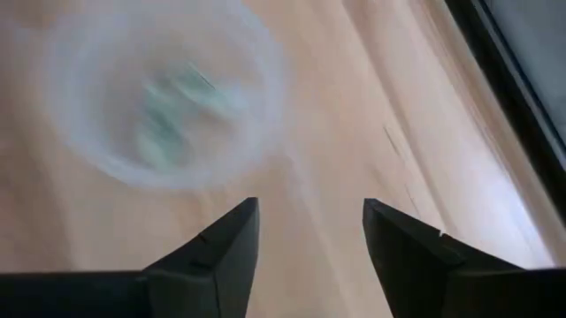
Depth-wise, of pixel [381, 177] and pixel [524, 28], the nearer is pixel [381, 177].
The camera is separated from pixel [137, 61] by 7.2 inches.
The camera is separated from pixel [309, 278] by 6.8 inches.
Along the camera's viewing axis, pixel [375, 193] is 7.5 inches out.
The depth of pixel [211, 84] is 7.4 inches.
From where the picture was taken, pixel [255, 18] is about 8.1 inches away.
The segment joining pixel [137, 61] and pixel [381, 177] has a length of 7.0 inches.
